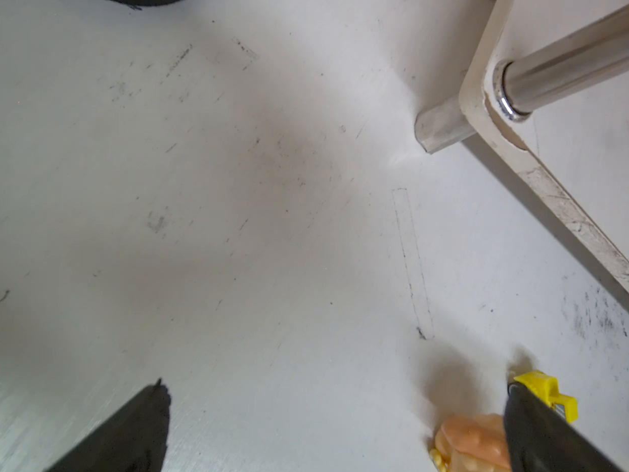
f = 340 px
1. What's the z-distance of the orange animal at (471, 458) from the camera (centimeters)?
Close to 17.1 cm.
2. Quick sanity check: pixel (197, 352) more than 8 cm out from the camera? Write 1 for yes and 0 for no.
1
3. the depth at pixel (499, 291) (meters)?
Maybe 0.241 m.
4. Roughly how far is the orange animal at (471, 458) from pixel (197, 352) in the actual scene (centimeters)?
I get 14.2 cm.
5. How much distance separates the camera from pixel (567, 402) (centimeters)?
21.2 cm or so.
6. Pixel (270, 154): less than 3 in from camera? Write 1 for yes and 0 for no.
0
